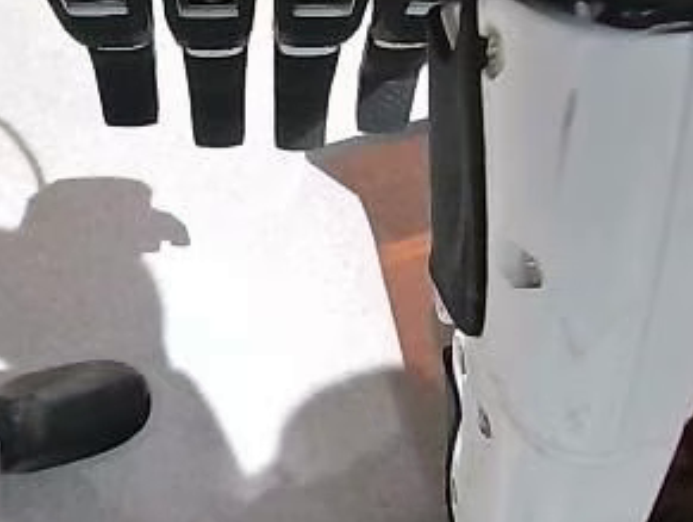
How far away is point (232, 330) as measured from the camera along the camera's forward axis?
1.892 feet

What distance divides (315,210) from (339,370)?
0.12 m

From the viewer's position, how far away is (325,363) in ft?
1.96

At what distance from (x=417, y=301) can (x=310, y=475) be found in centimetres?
15.7

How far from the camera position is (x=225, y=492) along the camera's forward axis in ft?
1.85

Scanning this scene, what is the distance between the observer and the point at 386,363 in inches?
24.17

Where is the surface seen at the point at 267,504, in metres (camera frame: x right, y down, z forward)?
(-0.059, 0.176, 0.575)

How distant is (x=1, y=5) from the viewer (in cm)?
54.5

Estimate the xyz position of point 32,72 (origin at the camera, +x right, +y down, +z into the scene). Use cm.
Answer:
(-23.7, -14.1, 54.8)

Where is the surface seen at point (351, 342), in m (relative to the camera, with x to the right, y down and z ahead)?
(0.002, 0.062, 0.607)

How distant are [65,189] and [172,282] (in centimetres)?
10.5

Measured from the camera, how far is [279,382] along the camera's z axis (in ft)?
1.92

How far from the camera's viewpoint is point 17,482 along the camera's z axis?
1.713 feet

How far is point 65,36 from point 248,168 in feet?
0.57

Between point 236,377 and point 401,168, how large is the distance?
0.22 m

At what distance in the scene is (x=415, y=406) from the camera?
24.32 inches

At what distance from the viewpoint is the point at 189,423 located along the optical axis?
560mm
